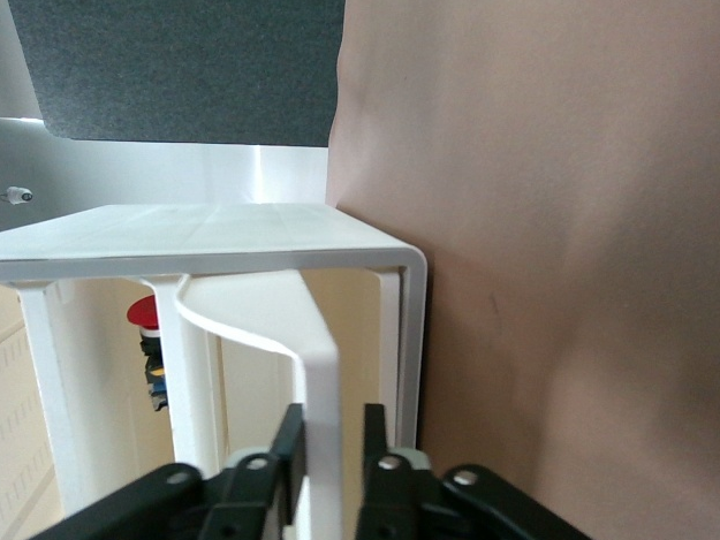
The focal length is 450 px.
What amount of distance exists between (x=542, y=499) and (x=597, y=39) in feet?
0.551

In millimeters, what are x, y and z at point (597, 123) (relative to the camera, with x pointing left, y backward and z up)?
(-76, -143, 47)

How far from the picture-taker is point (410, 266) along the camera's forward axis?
274 mm

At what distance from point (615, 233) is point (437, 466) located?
200 millimetres

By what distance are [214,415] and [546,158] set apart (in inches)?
9.49

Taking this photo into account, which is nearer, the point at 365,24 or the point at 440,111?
the point at 440,111

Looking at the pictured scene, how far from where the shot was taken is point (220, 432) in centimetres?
28.9

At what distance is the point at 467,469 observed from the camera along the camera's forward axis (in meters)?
0.112

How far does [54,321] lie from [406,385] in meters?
0.210

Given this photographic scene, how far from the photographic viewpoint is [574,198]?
154mm

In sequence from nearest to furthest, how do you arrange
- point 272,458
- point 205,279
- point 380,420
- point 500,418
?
point 272,458
point 380,420
point 500,418
point 205,279

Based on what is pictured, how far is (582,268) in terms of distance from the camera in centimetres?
15.0

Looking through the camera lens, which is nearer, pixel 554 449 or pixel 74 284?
pixel 554 449

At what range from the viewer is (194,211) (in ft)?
1.562

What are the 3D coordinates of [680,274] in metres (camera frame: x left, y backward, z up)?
(-0.083, -0.114, -0.001)

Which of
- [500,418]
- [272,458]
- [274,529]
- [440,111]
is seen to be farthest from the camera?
[440,111]

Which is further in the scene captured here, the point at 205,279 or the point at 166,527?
the point at 205,279

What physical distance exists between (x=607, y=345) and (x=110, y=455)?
0.323 metres

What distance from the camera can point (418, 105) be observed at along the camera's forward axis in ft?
0.996

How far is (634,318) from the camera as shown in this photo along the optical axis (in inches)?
5.08

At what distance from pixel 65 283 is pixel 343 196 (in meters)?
0.364

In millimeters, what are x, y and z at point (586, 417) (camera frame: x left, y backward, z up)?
(-77, -149, -50)

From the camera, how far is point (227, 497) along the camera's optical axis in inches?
3.87
